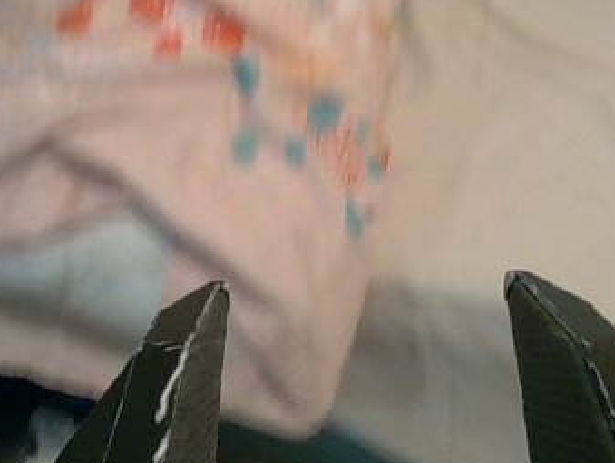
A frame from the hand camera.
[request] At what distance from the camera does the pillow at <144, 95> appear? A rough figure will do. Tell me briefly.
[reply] Roughly 50 cm from the viewpoint.
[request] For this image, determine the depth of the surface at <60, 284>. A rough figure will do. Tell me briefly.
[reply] About 48 cm from the camera.
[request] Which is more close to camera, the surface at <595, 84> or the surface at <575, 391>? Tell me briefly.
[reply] The surface at <575, 391>, it seems.
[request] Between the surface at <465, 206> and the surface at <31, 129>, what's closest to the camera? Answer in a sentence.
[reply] The surface at <31, 129> is closest.
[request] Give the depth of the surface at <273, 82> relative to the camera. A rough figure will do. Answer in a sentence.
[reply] Its depth is about 53 cm.
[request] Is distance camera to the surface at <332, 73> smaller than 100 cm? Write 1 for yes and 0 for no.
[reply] 1
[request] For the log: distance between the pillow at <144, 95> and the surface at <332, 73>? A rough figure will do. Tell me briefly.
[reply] Straight line: 15 cm.
